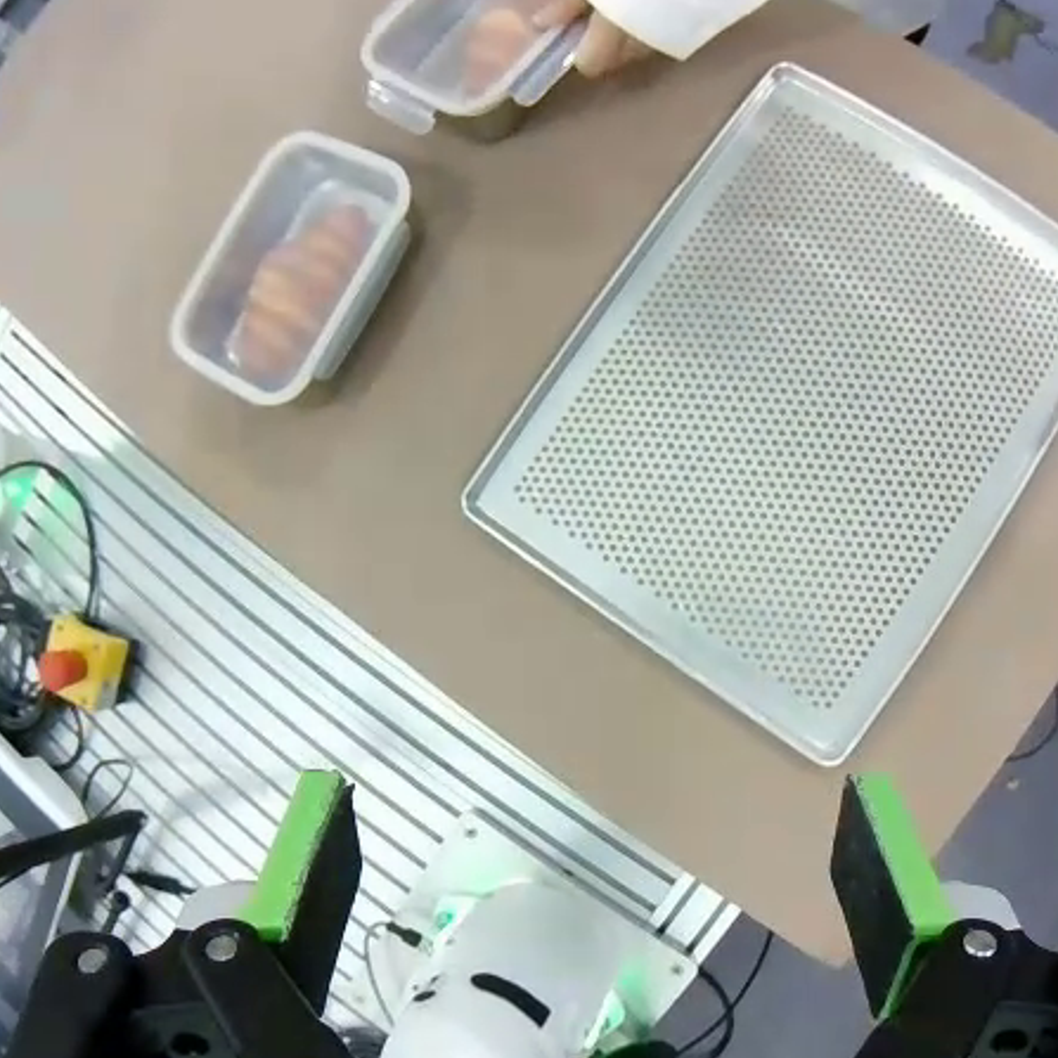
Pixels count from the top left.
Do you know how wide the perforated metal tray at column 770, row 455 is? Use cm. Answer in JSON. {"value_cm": 31.0}
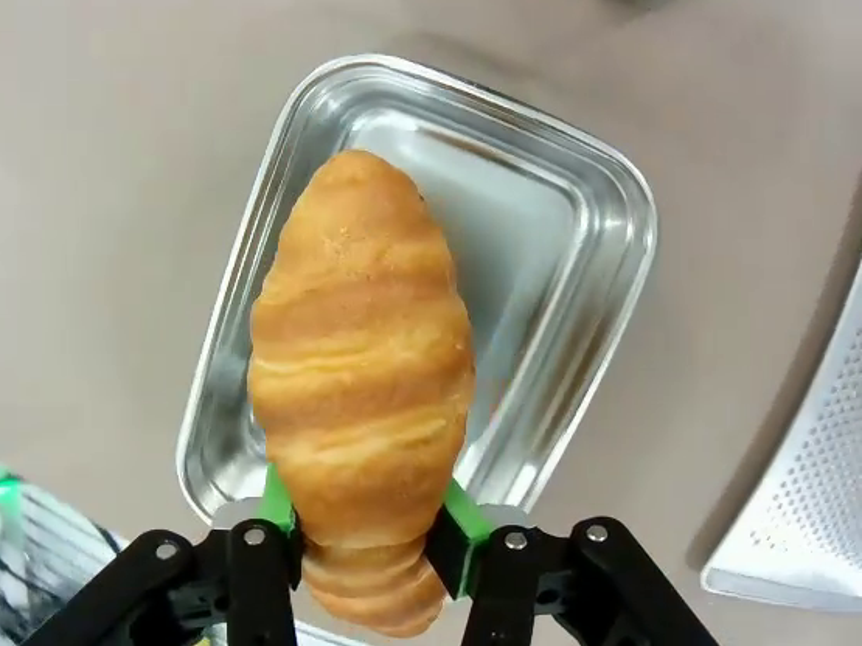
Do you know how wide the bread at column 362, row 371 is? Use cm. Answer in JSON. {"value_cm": 4.6}
